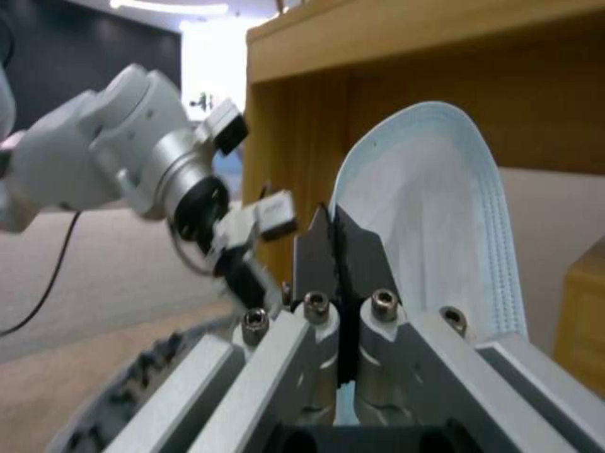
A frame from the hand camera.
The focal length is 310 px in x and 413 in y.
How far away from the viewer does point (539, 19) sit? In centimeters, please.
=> 30.1 centimetres.
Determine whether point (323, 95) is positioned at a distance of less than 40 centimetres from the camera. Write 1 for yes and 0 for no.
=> 0
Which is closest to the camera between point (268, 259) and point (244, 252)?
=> Point (244, 252).
